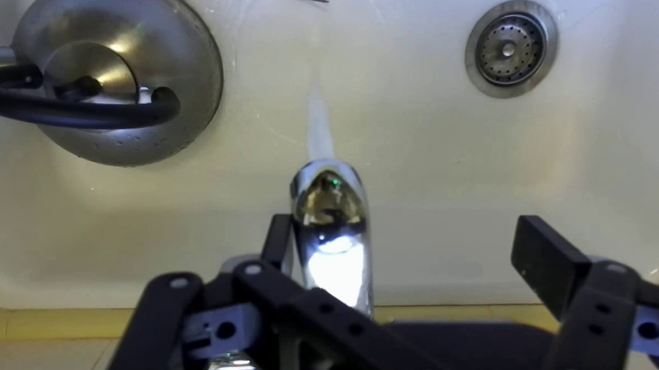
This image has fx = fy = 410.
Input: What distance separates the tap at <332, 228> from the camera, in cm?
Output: Approximately 15.0 centimetres.
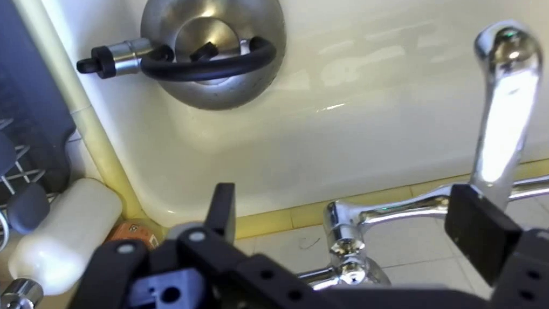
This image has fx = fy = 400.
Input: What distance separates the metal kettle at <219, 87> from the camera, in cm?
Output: Approximately 47.9 centimetres.
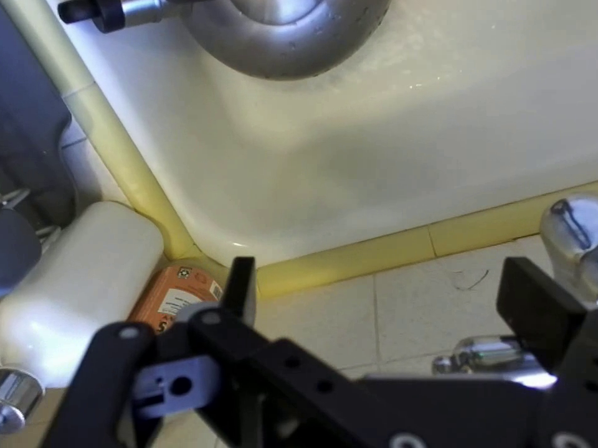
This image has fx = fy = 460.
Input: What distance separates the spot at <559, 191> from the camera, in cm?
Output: Approximately 34.1 centimetres.
